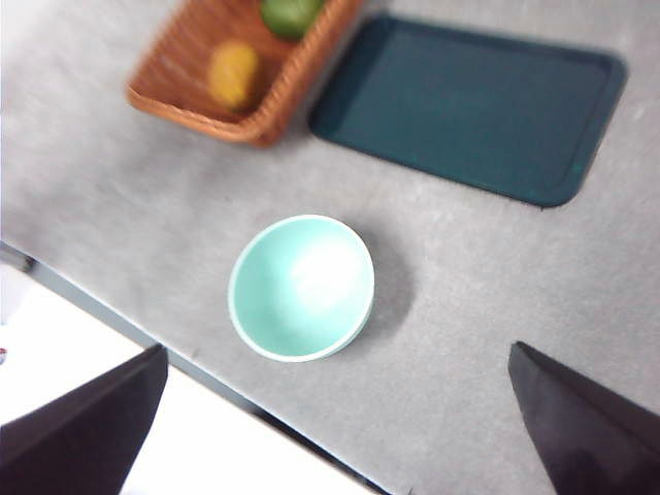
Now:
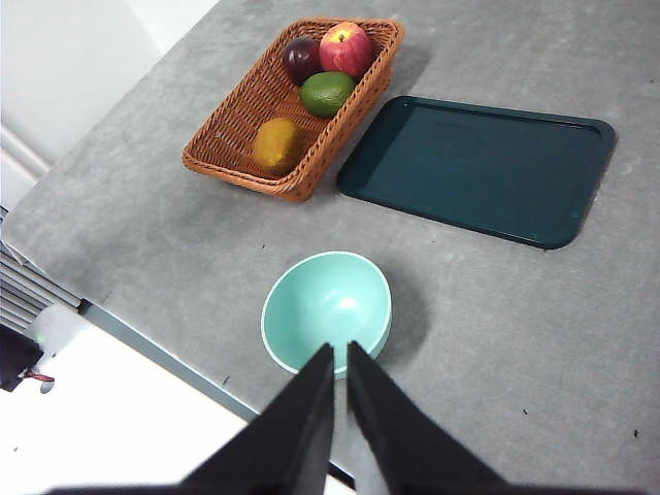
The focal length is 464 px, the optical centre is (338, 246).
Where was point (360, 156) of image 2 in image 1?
[334, 90]
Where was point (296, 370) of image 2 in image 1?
[270, 353]
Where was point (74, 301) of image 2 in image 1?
[18, 258]
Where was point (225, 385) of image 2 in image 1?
[195, 358]
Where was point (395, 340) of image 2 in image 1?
[377, 311]
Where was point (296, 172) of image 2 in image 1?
[260, 114]
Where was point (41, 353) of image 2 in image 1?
out of view
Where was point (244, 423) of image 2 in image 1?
[218, 399]
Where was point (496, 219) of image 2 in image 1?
[489, 171]
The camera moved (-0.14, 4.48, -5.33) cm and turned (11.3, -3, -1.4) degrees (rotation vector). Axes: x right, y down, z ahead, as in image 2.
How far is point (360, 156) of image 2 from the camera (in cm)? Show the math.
In image 1: (334, 90)
Lens distortion: small
Corrected for the turn = (334, 90) rotated by (-11.3, 3, 1.4) degrees = (361, 187)
Parallax in y = 187 − 156 = 31 px
Pixels from centre = 187 − 246 = -59 px
Depth = (focal length × move down − pixels from centre × move ahead) ÷ parallax = (464 × 4.48 − (-59) × (-5.33)) ÷ 31 = (2078.72 − 314.47) ÷ 31 = 1764.25 ÷ 31 = 56.9 cm
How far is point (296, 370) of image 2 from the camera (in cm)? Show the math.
In image 1: (270, 353)
Lens distortion: small
Corrected for the turn = (270, 353) rotated by (-11.3, 3, 1.4) degrees = (287, 453)
Parallax in y = 453 − 370 = 83 px
Pixels from centre = 453 − 246 = 207 px
Depth = (focal length × move down − pixels from centre × move ahead) ÷ parallax = (464 × 4.48 − 207 × (-5.33)) ÷ 83 = (2078.72 − (-1103.31)) ÷ 83 = 3182.03 ÷ 83 = 38.3 cm
